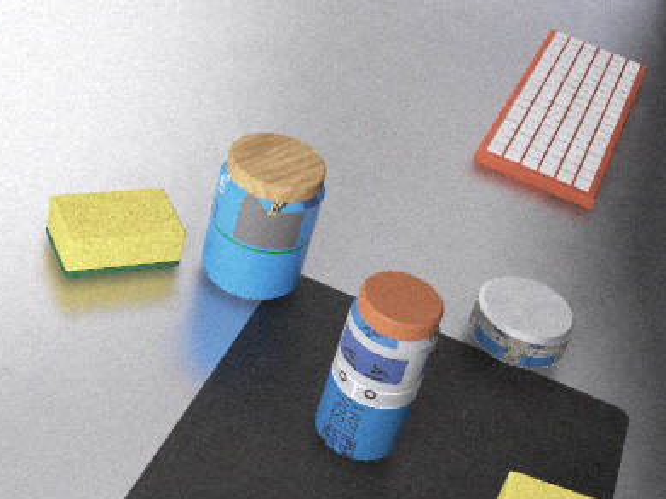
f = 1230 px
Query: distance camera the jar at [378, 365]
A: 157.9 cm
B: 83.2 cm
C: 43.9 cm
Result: B
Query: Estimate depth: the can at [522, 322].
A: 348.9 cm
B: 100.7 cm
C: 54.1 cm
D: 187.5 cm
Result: B
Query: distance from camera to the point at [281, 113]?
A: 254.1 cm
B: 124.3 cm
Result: B
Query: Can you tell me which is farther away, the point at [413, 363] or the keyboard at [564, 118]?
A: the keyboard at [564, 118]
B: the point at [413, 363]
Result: A
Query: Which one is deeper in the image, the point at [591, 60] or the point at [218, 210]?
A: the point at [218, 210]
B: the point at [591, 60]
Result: B
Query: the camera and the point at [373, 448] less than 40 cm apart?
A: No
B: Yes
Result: A
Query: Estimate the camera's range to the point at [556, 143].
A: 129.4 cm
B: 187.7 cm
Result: A
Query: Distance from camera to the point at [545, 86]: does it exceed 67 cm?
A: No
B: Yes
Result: B
